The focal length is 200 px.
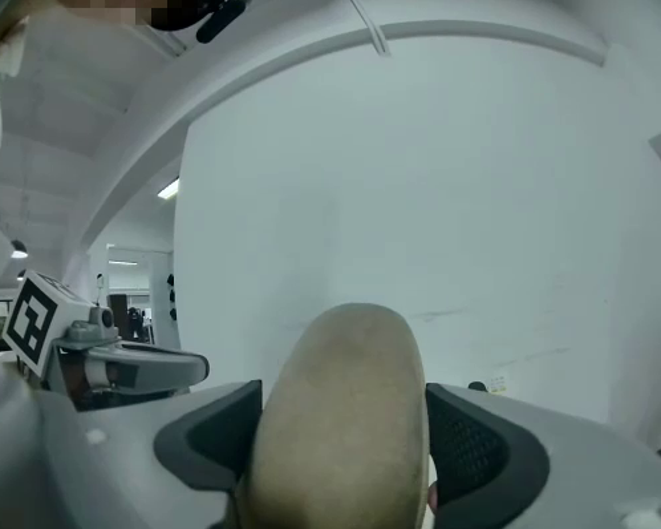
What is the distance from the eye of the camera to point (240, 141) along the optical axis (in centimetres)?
70.0

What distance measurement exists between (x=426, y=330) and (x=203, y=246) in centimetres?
79.0

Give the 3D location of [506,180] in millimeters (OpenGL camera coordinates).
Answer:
(447, 235, -403)

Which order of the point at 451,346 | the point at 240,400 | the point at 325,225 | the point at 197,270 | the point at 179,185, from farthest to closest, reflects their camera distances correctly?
the point at 179,185 → the point at 197,270 → the point at 325,225 → the point at 451,346 → the point at 240,400

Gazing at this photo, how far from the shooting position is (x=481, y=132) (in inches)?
17.07

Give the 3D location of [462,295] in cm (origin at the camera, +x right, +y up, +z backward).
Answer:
(31.2, -6.7, -41.4)

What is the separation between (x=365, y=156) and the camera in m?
0.532

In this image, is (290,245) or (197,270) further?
(197,270)

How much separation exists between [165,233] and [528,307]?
497.9 cm

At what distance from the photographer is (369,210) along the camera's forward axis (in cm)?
51.2

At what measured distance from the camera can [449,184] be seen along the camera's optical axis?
0.452m

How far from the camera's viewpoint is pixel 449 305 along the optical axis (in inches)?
16.62

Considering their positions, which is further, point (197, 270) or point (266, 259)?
point (197, 270)

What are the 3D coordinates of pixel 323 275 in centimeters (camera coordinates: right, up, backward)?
(-2.0, -3.0, -53.4)

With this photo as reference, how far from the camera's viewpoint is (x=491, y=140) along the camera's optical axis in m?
0.422

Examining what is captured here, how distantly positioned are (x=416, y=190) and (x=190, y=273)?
0.830 m

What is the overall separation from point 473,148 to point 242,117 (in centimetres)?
84.1

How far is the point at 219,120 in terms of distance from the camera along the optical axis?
2.545 feet

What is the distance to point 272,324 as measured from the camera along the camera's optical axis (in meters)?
0.569

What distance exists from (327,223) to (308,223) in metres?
0.055

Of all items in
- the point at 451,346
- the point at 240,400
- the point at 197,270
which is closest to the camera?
the point at 240,400

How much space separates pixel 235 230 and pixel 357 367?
68.6 cm

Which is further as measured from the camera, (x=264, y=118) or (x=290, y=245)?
(x=264, y=118)
